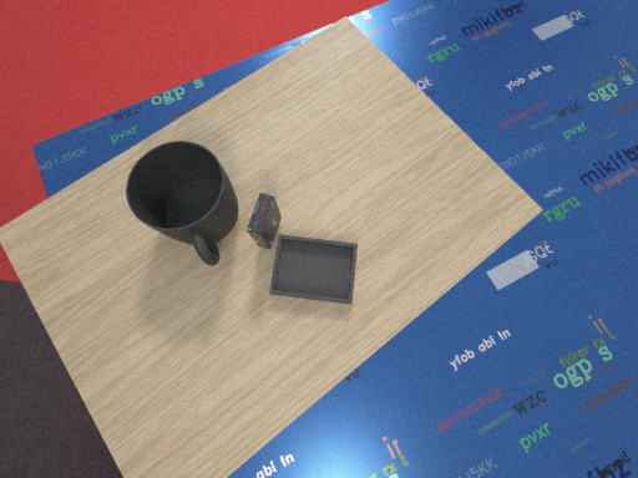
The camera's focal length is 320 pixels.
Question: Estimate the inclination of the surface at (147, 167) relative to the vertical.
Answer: 0°.

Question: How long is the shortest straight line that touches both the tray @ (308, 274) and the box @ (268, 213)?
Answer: 0.005 m.

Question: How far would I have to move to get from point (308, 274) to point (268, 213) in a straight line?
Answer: 0.079 m.

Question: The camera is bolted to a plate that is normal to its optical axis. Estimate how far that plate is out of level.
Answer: 15°.

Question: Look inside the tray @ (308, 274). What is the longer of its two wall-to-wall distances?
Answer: 0.073 m.

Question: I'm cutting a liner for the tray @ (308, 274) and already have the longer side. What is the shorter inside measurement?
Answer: 0.053 m.

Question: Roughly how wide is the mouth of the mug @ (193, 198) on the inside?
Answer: 0.081 m.

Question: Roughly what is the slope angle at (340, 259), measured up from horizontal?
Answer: 0°.

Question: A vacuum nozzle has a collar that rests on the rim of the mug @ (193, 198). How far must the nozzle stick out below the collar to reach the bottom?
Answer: 0.063 m.

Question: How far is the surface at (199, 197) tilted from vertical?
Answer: 90°.

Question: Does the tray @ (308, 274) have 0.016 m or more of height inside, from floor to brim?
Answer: No.

